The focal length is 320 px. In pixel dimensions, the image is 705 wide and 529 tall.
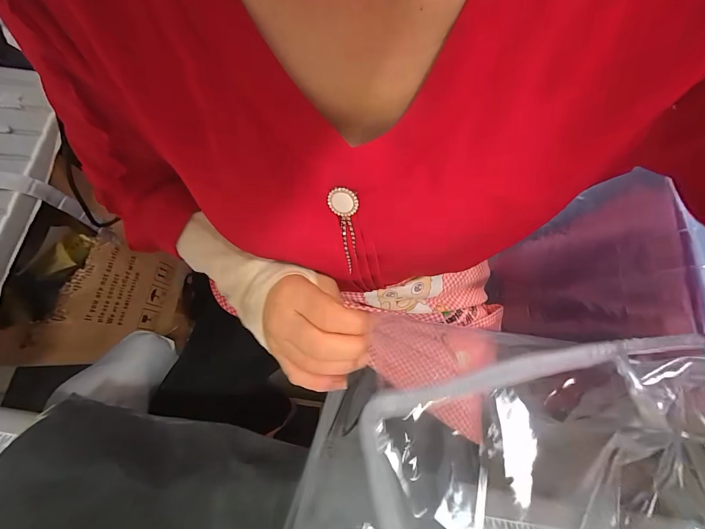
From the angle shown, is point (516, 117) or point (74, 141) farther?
point (74, 141)

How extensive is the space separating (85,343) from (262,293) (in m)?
0.628

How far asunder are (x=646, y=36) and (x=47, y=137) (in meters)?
0.562

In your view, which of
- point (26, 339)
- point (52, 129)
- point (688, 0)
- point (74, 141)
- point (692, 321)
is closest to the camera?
point (688, 0)

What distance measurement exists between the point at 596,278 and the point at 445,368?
26.1cm

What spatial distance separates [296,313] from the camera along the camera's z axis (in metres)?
0.220

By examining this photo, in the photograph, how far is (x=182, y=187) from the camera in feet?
1.030

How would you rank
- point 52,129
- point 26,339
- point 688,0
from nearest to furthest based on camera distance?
point 688,0, point 52,129, point 26,339

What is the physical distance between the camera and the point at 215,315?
57.5 centimetres

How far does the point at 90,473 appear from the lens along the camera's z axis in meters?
0.291

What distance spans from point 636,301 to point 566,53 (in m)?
0.388

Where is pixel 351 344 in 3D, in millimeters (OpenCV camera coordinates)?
(-1, 53, 215)

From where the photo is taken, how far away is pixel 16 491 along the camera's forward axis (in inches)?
11.08

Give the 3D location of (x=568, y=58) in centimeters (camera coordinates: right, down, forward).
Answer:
(10.1, -9.6, 15.2)

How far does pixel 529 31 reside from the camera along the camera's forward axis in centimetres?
14.7

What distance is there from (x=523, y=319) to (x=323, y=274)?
0.503 m

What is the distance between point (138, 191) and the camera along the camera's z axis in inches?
11.66

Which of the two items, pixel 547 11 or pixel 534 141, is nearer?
pixel 547 11

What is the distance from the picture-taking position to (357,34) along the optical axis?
0.160 meters

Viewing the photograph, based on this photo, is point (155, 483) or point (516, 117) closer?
point (516, 117)

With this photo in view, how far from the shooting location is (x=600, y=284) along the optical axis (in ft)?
1.527

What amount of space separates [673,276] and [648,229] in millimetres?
69

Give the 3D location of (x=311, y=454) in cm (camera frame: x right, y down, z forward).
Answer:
(-2.9, 13.8, 23.5)
